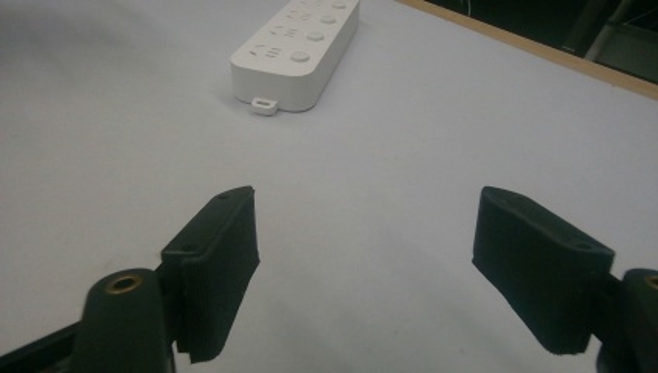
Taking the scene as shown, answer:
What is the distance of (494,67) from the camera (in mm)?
343

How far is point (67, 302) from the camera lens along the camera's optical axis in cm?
15.0

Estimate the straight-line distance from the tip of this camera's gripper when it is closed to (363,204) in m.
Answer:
0.093

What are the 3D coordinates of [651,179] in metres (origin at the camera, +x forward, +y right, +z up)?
(0.237, 0.228, 0.005)

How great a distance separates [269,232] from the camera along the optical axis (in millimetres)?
185

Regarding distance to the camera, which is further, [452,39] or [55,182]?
[452,39]

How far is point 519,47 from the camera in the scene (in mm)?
424

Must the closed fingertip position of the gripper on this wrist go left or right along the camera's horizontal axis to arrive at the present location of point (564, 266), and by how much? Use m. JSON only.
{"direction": "right", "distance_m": 0.040}

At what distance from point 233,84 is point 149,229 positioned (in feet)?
0.440

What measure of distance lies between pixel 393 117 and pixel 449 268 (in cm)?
13.6

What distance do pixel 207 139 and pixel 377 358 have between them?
17.6 centimetres

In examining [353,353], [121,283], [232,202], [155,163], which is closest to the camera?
[121,283]

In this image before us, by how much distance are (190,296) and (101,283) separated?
1.6 cm

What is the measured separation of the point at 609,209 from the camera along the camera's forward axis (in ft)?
0.704

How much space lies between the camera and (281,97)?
0.843ft

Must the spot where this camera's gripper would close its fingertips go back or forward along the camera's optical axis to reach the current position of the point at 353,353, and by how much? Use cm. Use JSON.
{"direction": "forward", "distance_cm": 3.2}

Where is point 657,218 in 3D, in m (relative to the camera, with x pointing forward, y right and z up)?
(0.211, 0.207, -0.020)

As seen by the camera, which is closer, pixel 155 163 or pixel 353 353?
pixel 353 353

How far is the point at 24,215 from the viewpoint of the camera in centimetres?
18.1

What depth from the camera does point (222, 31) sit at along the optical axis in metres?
0.363

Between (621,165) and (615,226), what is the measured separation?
7.0 centimetres

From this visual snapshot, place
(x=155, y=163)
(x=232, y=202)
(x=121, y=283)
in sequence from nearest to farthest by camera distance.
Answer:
(x=121, y=283) < (x=232, y=202) < (x=155, y=163)

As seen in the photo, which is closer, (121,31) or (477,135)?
(477,135)

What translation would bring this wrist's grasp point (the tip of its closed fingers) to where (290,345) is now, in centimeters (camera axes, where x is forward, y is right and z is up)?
(3.2, -2.5, -6.2)

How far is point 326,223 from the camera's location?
0.631ft

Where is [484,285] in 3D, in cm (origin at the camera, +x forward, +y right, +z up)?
(17.1, 8.0, -5.0)

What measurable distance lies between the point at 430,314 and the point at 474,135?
0.512 feet
